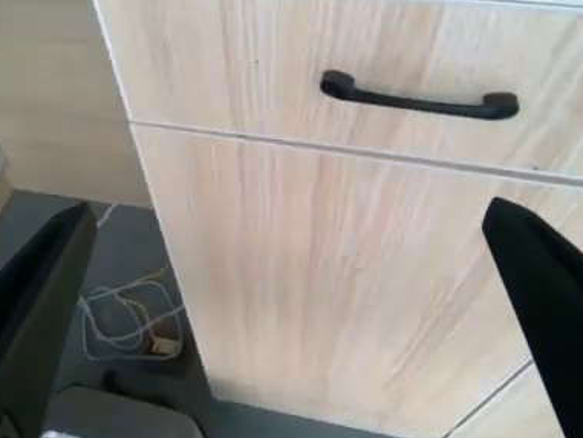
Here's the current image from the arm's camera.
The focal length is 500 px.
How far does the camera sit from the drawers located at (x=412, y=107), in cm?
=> Around 35.4 centimeters
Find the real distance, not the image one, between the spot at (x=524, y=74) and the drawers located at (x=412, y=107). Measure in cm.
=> Around 7.5 centimeters
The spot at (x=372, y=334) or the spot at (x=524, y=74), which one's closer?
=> The spot at (x=524, y=74)
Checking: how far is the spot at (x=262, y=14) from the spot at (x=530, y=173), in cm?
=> Around 23.9 centimeters
